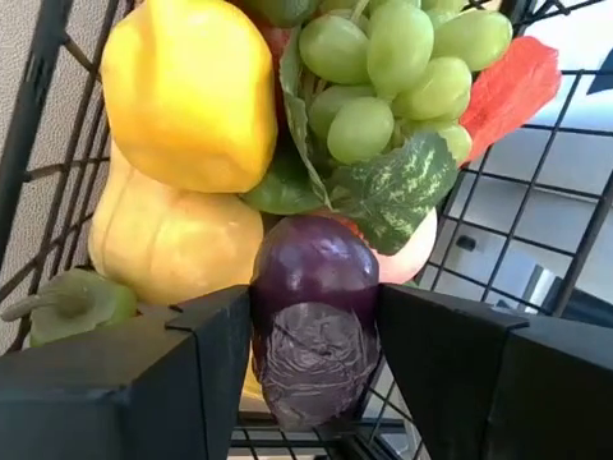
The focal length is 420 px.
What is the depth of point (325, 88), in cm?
12.8
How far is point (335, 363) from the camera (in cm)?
9.8
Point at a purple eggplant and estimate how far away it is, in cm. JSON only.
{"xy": [316, 335], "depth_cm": 9.7}
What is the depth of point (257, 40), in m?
0.11
